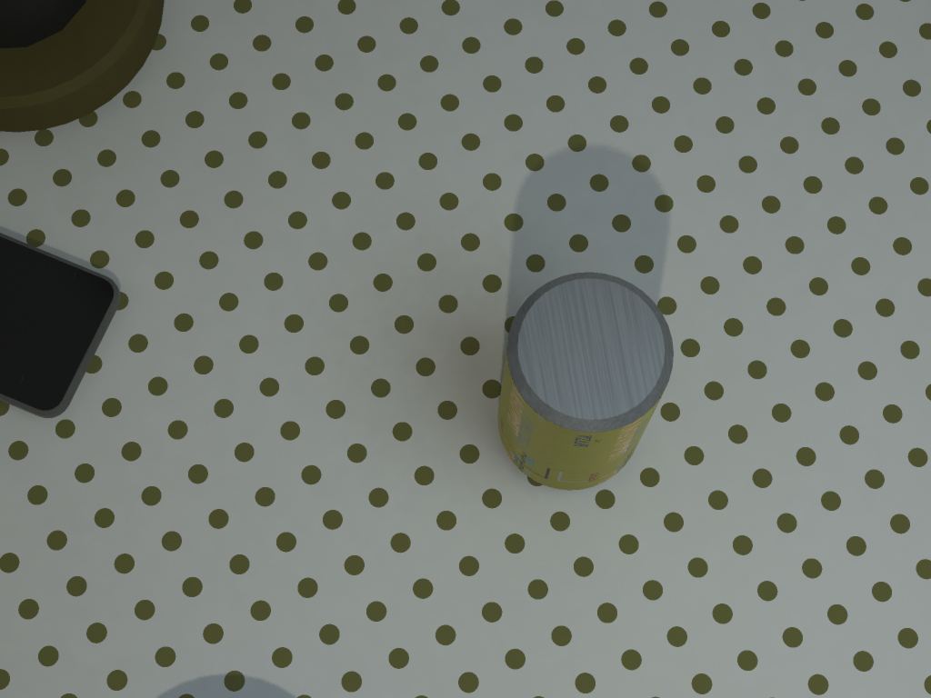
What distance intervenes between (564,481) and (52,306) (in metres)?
0.25

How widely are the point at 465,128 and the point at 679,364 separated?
15.6cm

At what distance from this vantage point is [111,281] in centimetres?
78.1

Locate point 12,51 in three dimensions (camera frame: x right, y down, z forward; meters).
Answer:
(-0.213, -0.140, 0.783)

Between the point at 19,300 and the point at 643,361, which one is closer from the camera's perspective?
the point at 643,361

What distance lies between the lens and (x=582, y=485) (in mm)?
751

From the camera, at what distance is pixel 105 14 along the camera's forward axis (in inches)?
31.07

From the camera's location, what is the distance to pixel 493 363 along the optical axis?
0.78 meters

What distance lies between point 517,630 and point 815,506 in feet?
0.49

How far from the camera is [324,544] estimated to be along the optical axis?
2.477 feet

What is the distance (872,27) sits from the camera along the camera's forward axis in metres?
0.83

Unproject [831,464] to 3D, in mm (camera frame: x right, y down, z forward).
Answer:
(169, 53, 769)

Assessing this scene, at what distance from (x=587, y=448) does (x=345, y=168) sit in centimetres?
21.1

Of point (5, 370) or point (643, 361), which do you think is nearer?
point (643, 361)

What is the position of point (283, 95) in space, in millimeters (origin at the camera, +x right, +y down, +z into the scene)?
(-89, -124, 817)

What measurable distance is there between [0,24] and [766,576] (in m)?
0.43

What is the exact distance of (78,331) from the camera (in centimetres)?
77.3

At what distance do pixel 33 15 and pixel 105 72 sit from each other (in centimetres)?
4.3

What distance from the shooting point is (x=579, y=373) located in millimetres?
652

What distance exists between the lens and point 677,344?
78.4 centimetres
